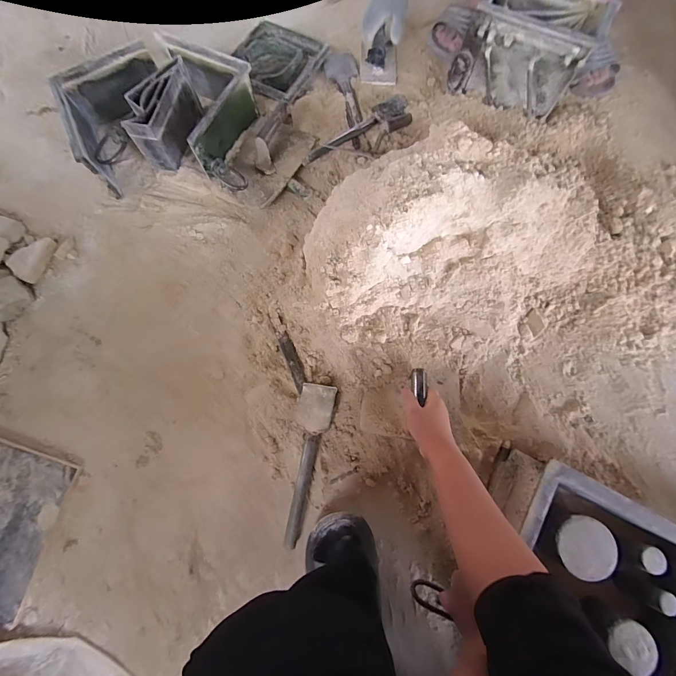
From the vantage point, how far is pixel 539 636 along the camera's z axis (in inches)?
11.21

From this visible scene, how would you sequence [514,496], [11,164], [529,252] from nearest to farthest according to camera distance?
[514,496] < [529,252] < [11,164]

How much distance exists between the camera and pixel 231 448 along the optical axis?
1.968 ft

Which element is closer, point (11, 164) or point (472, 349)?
point (472, 349)

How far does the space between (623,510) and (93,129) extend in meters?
1.219

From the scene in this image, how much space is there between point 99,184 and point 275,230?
41.0 centimetres

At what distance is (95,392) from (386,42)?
96.4 cm

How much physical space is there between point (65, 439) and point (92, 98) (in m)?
0.715

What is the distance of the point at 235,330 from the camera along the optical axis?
0.652 m

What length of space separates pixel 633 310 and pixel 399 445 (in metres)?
0.506

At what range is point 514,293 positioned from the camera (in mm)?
613

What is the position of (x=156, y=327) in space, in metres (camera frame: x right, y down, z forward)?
(-0.354, -0.020, 0.659)

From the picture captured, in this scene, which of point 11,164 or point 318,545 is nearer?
point 318,545

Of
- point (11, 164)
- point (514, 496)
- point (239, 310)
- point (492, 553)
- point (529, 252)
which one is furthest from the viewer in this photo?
point (11, 164)

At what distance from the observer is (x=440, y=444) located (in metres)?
0.444

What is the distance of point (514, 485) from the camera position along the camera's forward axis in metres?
0.544

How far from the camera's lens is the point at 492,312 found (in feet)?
1.980

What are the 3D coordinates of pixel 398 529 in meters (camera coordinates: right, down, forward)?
(0.100, 0.319, 0.562)

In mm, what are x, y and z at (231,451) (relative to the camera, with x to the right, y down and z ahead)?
(-188, 201, 599)

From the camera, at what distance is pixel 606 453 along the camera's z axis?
574 mm

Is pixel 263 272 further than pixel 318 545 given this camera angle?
Yes

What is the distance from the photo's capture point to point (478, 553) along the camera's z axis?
1.215 ft

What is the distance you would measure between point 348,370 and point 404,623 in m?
0.401
